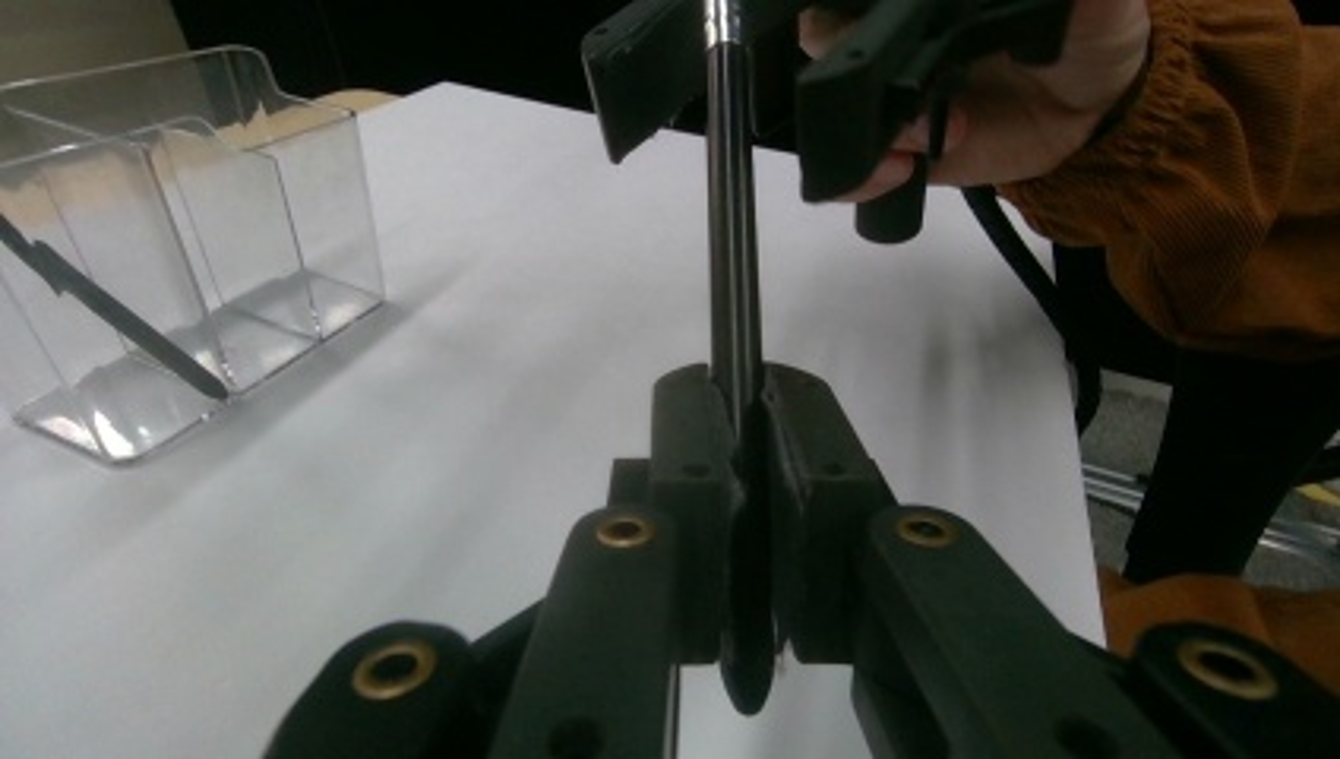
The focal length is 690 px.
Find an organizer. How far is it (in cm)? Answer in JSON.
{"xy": [184, 181], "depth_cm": 21.0}
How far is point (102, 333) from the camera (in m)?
0.204
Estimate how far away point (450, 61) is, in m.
1.145
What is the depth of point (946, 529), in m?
0.070
